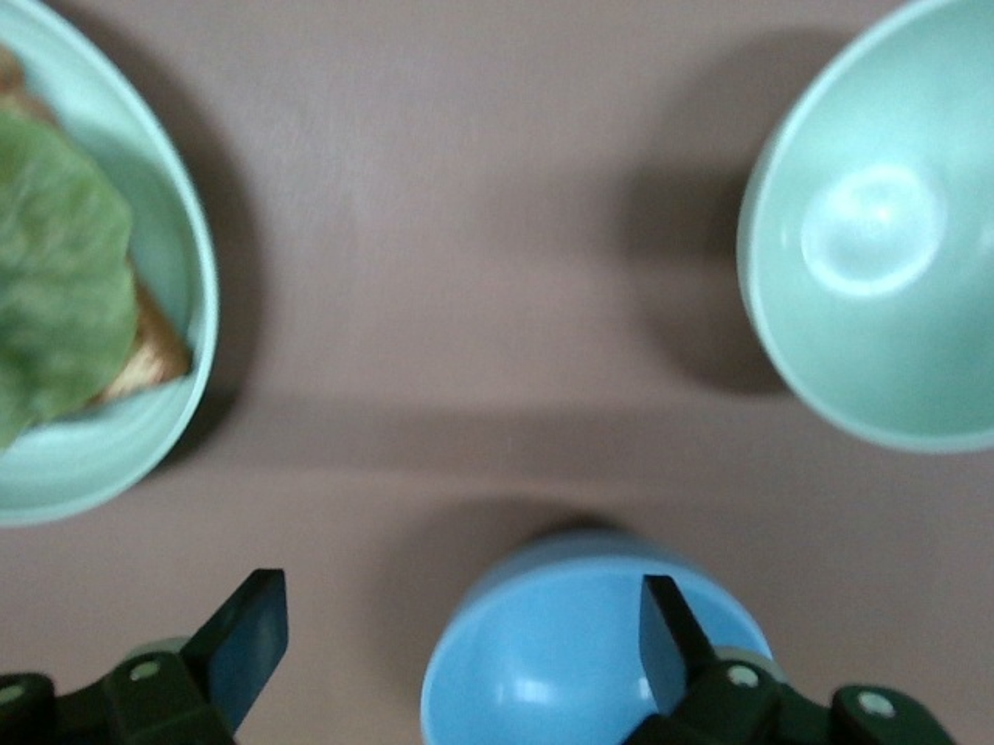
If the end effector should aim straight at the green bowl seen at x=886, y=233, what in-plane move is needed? The sideways and vertical offset from the gripper's axis to the green bowl seen at x=886, y=233 is 15.0 cm to the right and 11.0 cm up.
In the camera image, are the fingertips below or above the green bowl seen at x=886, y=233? In the camera image, the fingertips are below the green bowl seen at x=886, y=233.
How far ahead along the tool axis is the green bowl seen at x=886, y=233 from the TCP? Along the gripper's pointing direction, the green bowl seen at x=886, y=233 lies ahead of the fingertips by 6.3 cm.
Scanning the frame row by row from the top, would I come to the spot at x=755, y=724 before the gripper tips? No.
